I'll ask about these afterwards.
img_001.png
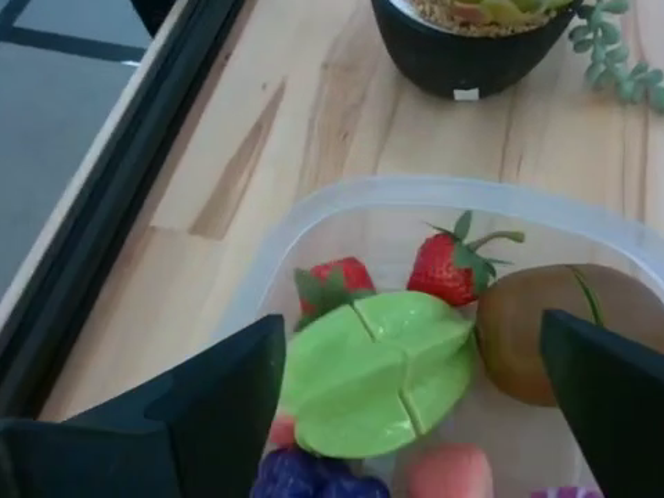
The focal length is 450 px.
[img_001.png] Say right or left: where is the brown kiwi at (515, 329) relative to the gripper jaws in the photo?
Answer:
Right.
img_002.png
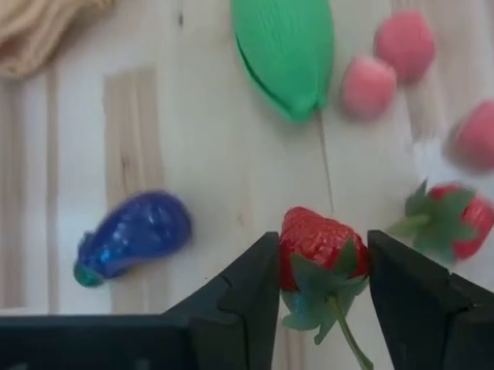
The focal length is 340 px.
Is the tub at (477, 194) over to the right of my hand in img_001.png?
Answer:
Yep.
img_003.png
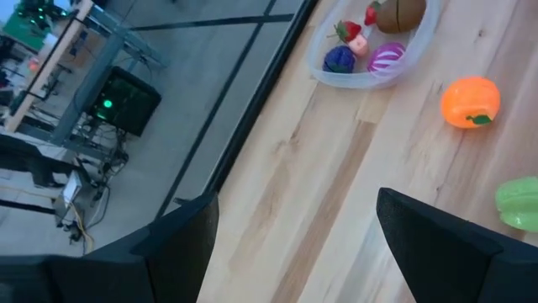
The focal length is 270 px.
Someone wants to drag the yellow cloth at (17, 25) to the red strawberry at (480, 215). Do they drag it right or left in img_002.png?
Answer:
Right.
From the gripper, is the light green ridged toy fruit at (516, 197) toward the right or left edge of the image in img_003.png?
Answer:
Right.
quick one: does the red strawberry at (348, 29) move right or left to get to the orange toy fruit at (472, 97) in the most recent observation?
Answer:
Right.
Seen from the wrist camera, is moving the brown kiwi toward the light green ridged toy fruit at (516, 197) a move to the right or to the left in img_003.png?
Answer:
Right.
